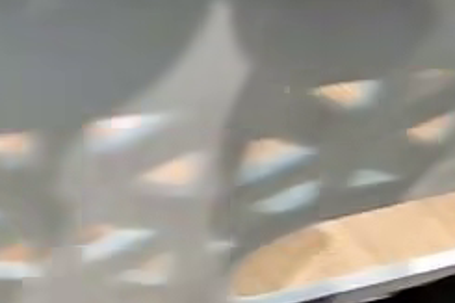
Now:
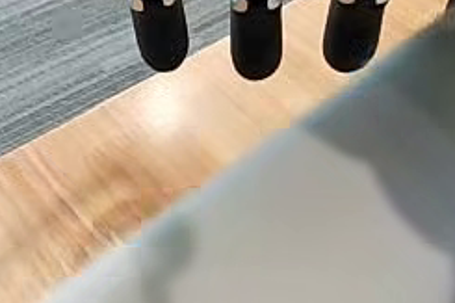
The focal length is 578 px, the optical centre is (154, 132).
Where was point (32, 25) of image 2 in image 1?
out of view
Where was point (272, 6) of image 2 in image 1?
moved
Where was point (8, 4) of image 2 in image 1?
out of view
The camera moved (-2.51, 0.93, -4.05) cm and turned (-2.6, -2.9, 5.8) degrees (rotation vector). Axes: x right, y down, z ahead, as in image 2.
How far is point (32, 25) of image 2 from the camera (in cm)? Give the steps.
Same point in image 1: out of view, so can't triangulate
Estimated depth ≈ 85.2 cm
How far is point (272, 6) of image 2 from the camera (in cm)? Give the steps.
Same point in image 1: it moved, so can't triangulate
Estimated depth ≈ 12.7 cm
